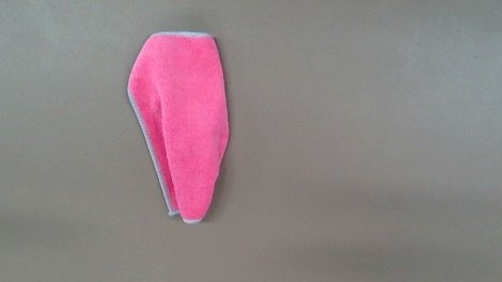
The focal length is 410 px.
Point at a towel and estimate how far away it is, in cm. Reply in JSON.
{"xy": [175, 89], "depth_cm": 52.2}
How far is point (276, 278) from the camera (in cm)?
61.2
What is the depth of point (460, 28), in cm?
54.1
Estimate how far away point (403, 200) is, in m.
0.593
